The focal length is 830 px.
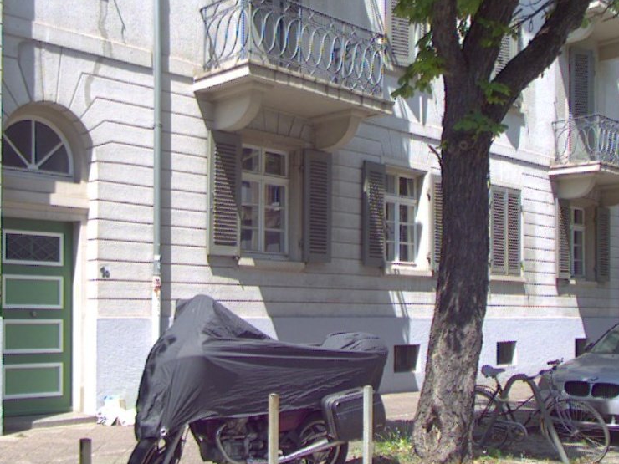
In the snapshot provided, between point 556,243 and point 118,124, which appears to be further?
point 556,243

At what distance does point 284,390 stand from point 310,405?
1.44ft

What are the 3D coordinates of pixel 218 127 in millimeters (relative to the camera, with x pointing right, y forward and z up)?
(-1272, 11500, 1376)

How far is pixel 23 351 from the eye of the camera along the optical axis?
31.4 feet

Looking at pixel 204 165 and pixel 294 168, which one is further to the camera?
pixel 294 168

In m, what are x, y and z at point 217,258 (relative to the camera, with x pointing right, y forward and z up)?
(-1.30, 11.43, -0.35)

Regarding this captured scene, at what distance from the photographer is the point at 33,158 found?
9.87 metres

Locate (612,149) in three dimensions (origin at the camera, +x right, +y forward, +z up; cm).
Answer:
(705, 2083, 184)

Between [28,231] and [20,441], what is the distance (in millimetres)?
2647

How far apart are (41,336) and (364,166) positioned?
623cm

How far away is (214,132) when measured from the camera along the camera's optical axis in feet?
37.5

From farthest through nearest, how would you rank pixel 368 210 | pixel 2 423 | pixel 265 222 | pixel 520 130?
pixel 520 130
pixel 368 210
pixel 265 222
pixel 2 423

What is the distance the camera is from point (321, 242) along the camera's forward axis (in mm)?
12936

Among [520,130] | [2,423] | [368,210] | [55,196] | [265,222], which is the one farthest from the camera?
[520,130]

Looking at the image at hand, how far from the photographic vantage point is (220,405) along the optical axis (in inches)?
234

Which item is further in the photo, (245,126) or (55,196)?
(245,126)

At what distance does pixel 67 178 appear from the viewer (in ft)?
33.4

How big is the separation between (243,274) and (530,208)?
26.8 ft

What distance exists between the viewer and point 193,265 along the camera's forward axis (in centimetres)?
1113

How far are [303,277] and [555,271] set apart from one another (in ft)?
25.9

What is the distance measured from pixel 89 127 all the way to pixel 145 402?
16.6 ft

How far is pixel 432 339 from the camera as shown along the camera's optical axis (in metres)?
7.85

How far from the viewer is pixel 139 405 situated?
5910mm
